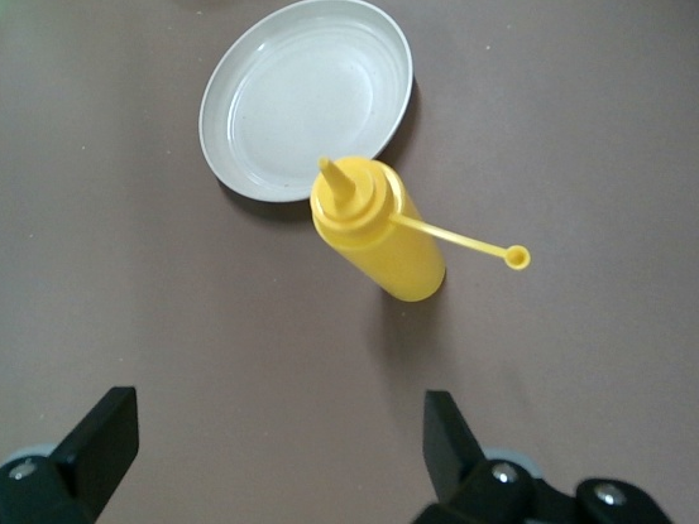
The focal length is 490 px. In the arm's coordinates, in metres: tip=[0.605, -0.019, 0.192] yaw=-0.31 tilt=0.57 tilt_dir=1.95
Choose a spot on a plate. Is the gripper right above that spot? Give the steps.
Plate: at (312, 82)
Where the gripper would land: (405, 389)
Gap right in the picture ≈ -0.067 m
Gap up in the picture ≈ 0.262 m
Picture right, in the arm's axes = (cos(yaw), sin(yaw)) = (cos(-0.31), sin(-0.31)) = (0.952, -0.305)
Picture up, in the arm's axes = (-sin(yaw), cos(yaw)) = (0.305, 0.952)
Move = gap right × picture right + gap up × picture up = -0.067 × (0.952, -0.305) + 0.262 × (0.305, 0.952) = (0.016, 0.270) m
Target = tip + move = (0.605, -0.019) + (0.016, 0.270) = (0.621, 0.251) m
Length of the move = √(0.016² + 0.270²) = 0.270 m
Lined up (within 0.02 m)? 0.270 ≥ 0.02, so no
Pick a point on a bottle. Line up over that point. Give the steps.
Bottle: at (358, 192)
Where the gripper would land: (405, 389)
Gap right in the picture ≈ 0.016 m (measured parallel to the ground, though from here the point appears left of the landing spot)
Gap up in the picture ≈ 0.087 m
Picture right, in the arm's axes = (cos(yaw), sin(yaw)) = (cos(-0.31), sin(-0.31)) = (0.952, -0.305)
Picture up, in the arm's axes = (-sin(yaw), cos(yaw)) = (0.305, 0.952)
Move = gap right × picture right + gap up × picture up = 0.016 × (0.952, -0.305) + 0.087 × (0.305, 0.952) = (0.042, 0.078) m
Target = tip + move = (0.605, -0.019) + (0.042, 0.078) = (0.647, 0.059) m
Length of the move = √(0.042² + 0.078²) = 0.089 m
Lined up before moving (within 0.02 m)? 0.089 ≥ 0.02, so no
